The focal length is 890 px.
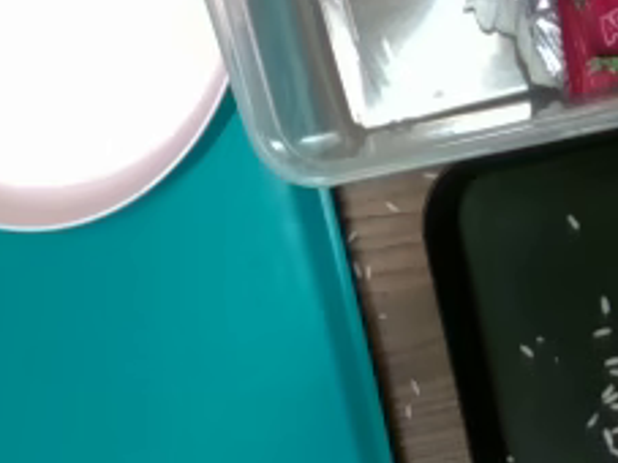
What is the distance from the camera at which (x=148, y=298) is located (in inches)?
14.26

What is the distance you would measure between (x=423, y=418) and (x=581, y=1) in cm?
16.5

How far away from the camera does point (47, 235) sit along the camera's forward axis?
36.8cm

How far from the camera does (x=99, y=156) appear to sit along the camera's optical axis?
1.165ft

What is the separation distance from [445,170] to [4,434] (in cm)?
22.5

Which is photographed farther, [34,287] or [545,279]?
[34,287]

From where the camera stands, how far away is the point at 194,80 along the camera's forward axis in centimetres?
34.3

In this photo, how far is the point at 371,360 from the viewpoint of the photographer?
338 mm

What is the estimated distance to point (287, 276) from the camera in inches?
13.75

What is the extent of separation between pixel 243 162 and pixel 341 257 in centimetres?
5.5

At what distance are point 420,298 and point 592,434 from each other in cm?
8.0

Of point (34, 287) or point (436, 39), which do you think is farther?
point (34, 287)

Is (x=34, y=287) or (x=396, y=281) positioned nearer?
(x=396, y=281)

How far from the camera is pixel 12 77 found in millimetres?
359

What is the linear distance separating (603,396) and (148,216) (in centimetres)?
18.7

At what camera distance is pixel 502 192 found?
33.0 centimetres

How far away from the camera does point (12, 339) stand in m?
0.378

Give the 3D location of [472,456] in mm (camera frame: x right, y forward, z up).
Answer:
(62, 341, -86)

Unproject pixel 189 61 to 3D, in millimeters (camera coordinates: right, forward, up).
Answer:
(-47, 343, 66)

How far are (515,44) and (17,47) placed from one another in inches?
7.68

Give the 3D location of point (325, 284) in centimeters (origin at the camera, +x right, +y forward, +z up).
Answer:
(0.6, 34.6, -2.1)
